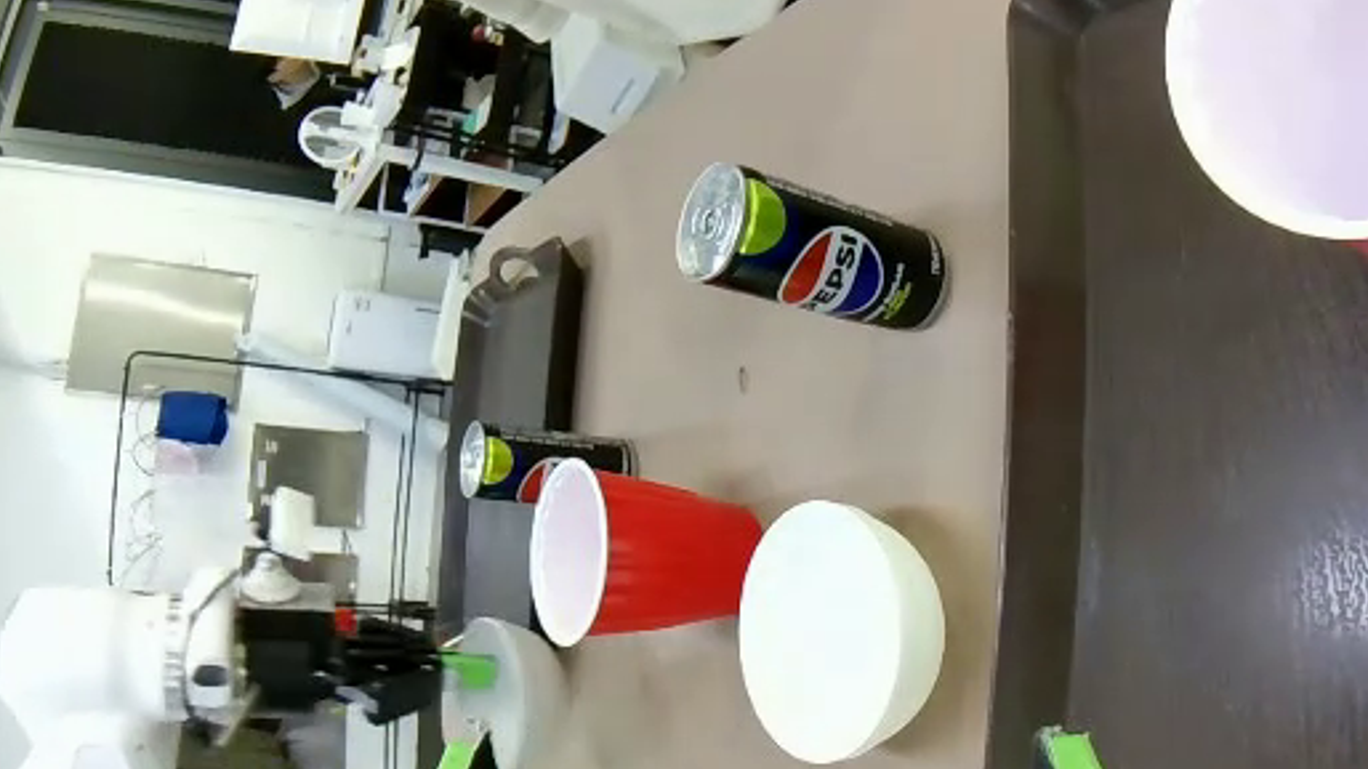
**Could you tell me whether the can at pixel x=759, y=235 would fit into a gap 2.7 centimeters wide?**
nope

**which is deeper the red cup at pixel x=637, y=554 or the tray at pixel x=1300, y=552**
Looks like the red cup.

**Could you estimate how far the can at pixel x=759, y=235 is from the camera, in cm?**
Roughly 36.6 centimeters from the viewpoint.

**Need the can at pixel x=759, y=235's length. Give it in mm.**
I'd guess 121 millimeters.

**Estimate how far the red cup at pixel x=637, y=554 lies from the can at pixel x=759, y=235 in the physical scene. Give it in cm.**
It's about 17.6 centimeters.

